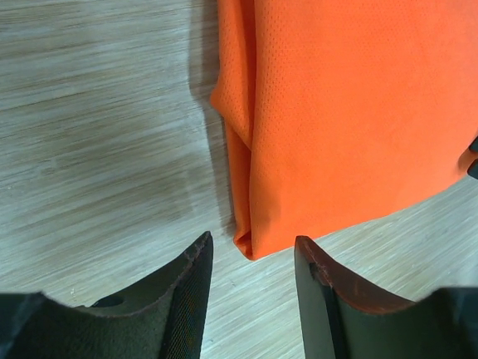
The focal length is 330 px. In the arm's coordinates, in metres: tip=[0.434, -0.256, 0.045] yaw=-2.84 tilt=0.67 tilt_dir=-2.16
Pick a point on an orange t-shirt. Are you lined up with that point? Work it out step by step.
Orange t-shirt: pixel (353, 101)
Where the gripper would land if lowered vertically: (226, 210)
Gap right in the image ≈ 0.063 m
Gap up in the image ≈ 0.053 m
Image right, in the arm's axes = (cos(yaw), sin(yaw)) = (cos(-2.84), sin(-2.84)) = (-0.955, -0.297)
Image up, in the arm's axes = (-sin(yaw), cos(yaw)) = (0.297, -0.955)
Move = gap right * image right + gap up * image up = 0.063 * (-0.955, -0.297) + 0.053 * (0.297, -0.955) = (-0.044, -0.069) m
Target = tip + move = (0.434, -0.256) + (-0.044, -0.069) = (0.390, -0.325) m
Length of the move = sqrt((-0.044)^2 + (-0.069)^2) = 0.082 m
Lined up (within 0.02 m)? 0.082 >= 0.02, so no
